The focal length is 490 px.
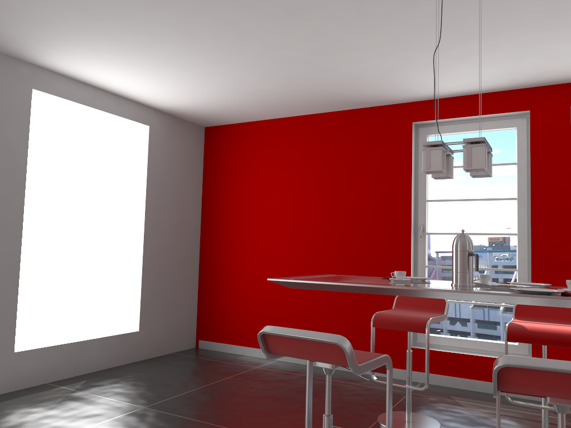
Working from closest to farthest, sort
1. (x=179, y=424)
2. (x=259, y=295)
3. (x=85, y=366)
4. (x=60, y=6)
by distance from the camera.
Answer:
(x=60, y=6)
(x=179, y=424)
(x=85, y=366)
(x=259, y=295)

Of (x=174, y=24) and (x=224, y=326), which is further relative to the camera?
(x=224, y=326)

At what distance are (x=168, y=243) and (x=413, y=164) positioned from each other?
2691 millimetres

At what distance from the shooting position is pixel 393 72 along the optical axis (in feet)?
13.0

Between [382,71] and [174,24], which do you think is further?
[382,71]

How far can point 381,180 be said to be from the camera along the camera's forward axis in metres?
4.80

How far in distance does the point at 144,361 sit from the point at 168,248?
1.18 meters

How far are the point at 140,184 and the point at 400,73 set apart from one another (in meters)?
2.82

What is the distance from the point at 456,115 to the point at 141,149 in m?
3.14

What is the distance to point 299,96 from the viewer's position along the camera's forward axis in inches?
183

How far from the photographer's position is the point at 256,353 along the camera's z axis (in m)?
5.31

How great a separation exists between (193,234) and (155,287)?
0.83 m

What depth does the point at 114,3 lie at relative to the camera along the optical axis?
296cm

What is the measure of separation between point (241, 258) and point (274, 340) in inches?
142

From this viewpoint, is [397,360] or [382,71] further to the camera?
[397,360]

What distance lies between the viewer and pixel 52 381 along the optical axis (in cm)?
414

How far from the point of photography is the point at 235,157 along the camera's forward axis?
567 cm

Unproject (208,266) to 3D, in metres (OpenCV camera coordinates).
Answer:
(-0.90, 0.61, 5.74)

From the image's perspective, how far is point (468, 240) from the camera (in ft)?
8.16

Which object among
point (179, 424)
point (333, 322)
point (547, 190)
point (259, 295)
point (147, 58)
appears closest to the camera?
point (179, 424)

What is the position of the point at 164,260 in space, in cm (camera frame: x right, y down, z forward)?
(-130, 50, 531)

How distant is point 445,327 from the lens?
4520 millimetres

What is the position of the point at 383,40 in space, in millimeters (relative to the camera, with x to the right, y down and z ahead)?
(673, -1183, 3379)
